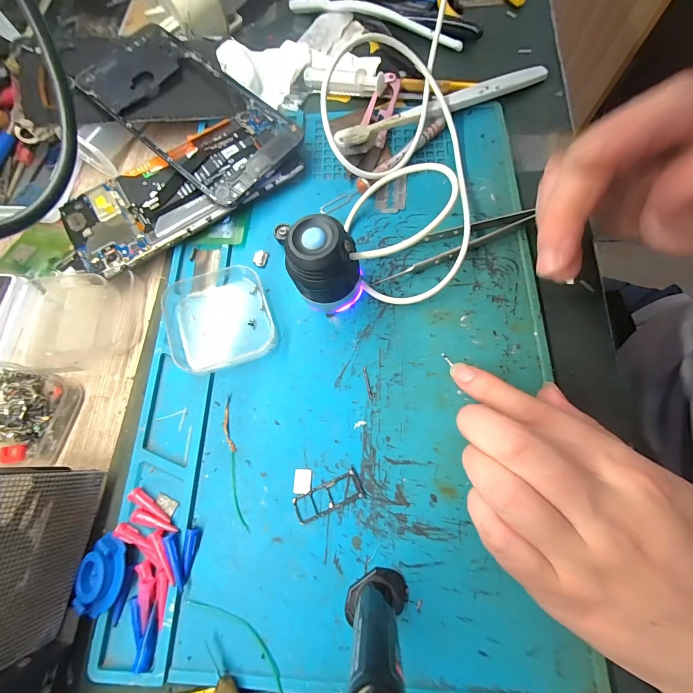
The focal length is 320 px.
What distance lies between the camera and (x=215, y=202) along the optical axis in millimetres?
227

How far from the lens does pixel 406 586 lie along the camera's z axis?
16.2 centimetres

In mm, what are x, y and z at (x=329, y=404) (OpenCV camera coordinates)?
(-11, 35, 194)

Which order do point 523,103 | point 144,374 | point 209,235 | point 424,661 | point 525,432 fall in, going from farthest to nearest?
point 523,103
point 209,235
point 144,374
point 424,661
point 525,432

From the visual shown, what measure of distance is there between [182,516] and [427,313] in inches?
7.35

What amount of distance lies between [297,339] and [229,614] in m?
0.15

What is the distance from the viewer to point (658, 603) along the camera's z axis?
0.392ft

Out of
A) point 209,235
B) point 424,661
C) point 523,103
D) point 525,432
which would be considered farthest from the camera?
point 523,103

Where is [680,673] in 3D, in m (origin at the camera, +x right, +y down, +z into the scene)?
(0.126, 0.124, 0.121)

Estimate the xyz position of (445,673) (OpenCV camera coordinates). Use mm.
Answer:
(47, 154, 151)

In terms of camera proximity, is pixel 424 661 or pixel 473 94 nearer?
pixel 424 661

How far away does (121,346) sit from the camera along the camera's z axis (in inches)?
8.59

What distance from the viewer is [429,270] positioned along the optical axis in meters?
0.22

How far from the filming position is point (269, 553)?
0.17m

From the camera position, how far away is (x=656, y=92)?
14.3 centimetres

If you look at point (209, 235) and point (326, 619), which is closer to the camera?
point (326, 619)

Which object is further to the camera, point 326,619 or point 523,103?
point 523,103

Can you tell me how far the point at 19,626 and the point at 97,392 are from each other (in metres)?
0.12

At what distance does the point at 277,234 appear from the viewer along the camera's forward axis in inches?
8.79

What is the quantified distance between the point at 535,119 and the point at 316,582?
14.07 inches

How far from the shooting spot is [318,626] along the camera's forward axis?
160 mm

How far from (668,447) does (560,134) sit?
257 mm

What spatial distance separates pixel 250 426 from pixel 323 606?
101mm
